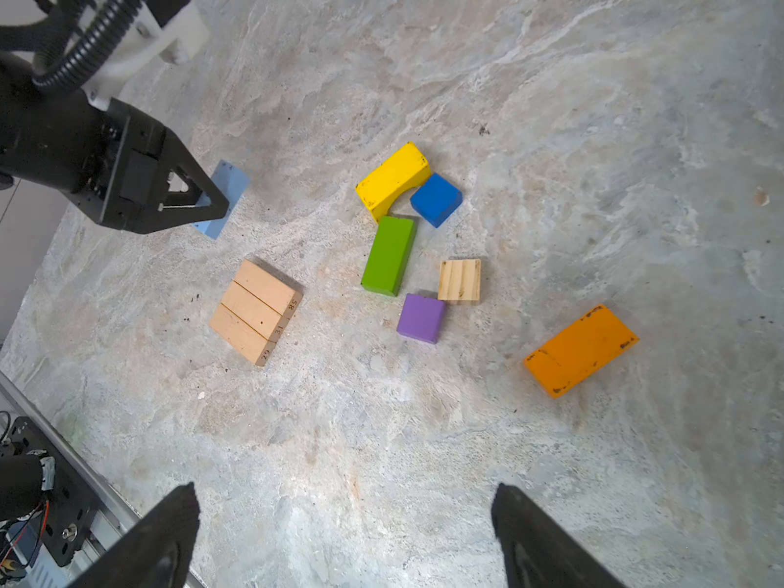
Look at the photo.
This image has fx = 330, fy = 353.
* **end effector centering move for the dark-blue cube seen at (435, 199):** Right: 78mm / up: 48mm.
* **Hand cam up/down from the gripper's centerline for the yellow bar seen at (391, 178):** Up.
* **gripper-frame up/down to the green bar seen at (388, 255):** Up: 8mm.
* **measured depth of the orange bar seen at (579, 348):** 207mm.
* **the yellow bar seen at (391, 178) side-to-side offset from the gripper axis:** Right: 43mm.
* **the dark-blue cube seen at (435, 199) depth (from camera):** 267mm.
* **gripper-frame offset to the small tan block seen at (459, 280):** Right: 90mm / up: 0mm / forward: 169mm.
* **the purple cube seen at (420, 317) left-right relation to gripper:** Right.
